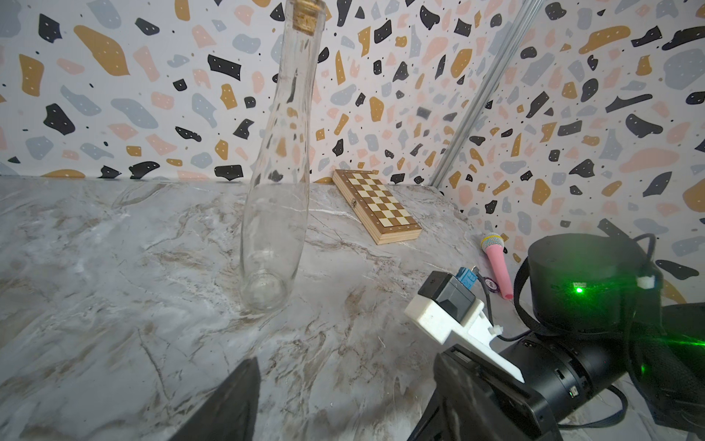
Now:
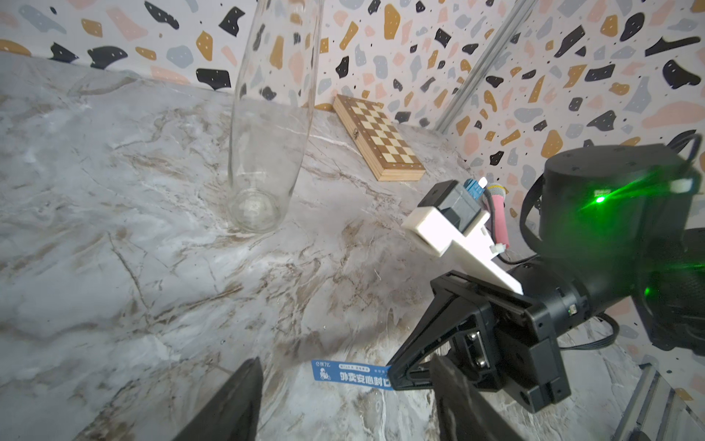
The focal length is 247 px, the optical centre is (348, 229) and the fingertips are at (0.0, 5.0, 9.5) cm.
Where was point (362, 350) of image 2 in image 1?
[370, 426]
